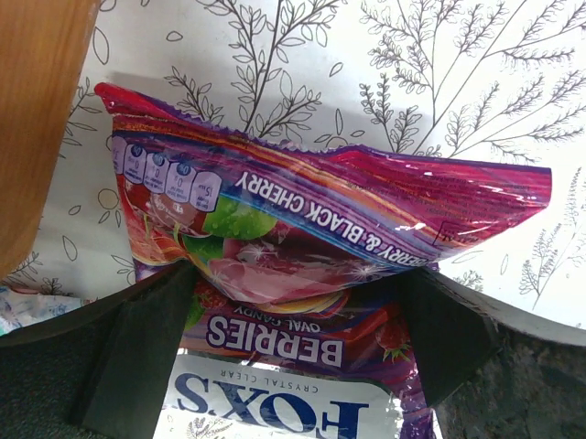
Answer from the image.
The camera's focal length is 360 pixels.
The point at (21, 315) — depth?
a. 0.199 metres
b. 0.138 metres
c. 0.285 metres

b

The point at (490, 27) is how far from the camera?
a. 0.119 metres
b. 0.063 metres

a

ok so the point at (386, 401) and the point at (465, 412), which one is further away from the camera in this shot
a. the point at (386, 401)
b. the point at (465, 412)

a

camera to the point at (487, 42) distance pls
a. 0.225 metres
b. 0.418 metres
c. 0.121 metres

c

Please compare the point at (452, 377) and the point at (412, 126) and say which is nearer to the camera.
a. the point at (412, 126)
b. the point at (452, 377)

b

How far is the point at (490, 27) located from the point at (465, 412)?
a. 0.120 metres
b. 0.171 metres
c. 0.246 metres
d. 0.351 metres

a

what's the real distance the point at (412, 126) to the point at (386, 401)
a. 0.103 metres
b. 0.049 metres
c. 0.449 metres
d. 0.215 metres

a

